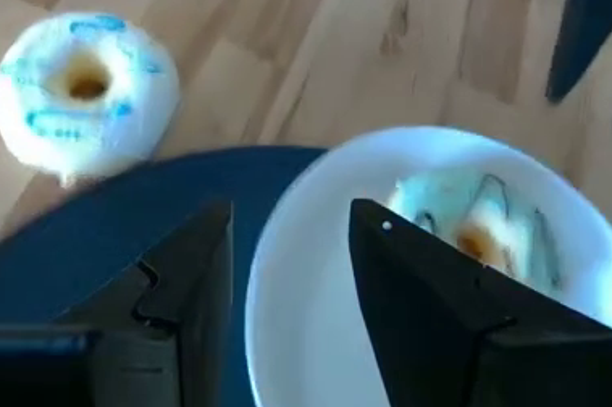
If the cream donut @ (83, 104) were pushed sideways toward the image's nearest edge, would it go right or left? Answer: left
To centre the cream donut by trimming the frame, which side should I trim, right or left? Answer: right
